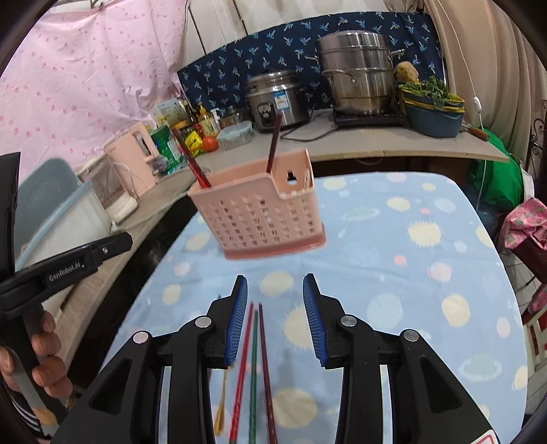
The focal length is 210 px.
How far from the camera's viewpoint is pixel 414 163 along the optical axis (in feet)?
1.88

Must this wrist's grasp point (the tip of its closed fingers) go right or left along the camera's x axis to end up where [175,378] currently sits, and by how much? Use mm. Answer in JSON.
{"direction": "left", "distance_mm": 32}

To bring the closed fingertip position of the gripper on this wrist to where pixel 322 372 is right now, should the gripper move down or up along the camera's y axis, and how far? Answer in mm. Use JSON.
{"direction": "down", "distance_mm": 124}

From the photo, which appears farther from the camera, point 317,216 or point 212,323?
point 317,216

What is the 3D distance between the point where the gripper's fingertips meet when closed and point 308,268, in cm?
19.2

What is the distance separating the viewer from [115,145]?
1.748 ft

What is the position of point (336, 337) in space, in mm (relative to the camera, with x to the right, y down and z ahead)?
(23, 41, 71)

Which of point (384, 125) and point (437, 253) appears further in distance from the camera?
point (384, 125)

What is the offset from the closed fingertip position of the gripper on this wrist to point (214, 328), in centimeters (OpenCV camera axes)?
(-2.5, 0.2, -5.5)

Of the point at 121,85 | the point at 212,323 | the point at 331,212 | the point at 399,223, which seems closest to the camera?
the point at 212,323

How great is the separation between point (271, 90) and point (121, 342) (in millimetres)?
914

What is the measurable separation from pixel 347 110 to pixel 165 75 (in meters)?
0.98

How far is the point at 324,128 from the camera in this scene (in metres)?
0.73

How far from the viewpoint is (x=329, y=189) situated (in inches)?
18.27

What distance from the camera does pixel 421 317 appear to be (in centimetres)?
19.6

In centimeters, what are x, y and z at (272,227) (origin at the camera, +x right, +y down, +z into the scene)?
(-0.3, -0.3, 32.4)

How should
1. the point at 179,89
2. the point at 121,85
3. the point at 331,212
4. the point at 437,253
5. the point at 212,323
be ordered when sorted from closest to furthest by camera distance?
the point at 212,323 → the point at 437,253 → the point at 331,212 → the point at 121,85 → the point at 179,89

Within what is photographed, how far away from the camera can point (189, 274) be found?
1.254 ft

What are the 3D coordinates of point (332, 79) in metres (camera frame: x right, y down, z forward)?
(0.200, -0.526, 0.583)

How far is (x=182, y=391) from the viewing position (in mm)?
44

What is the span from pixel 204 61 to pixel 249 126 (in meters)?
0.61

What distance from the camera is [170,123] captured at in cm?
96.6

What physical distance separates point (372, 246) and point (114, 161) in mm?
795

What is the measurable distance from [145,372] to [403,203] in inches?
17.25

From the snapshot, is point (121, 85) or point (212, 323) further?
point (121, 85)

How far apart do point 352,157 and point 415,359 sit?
0.56 metres

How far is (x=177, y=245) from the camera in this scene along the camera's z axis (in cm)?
47.0
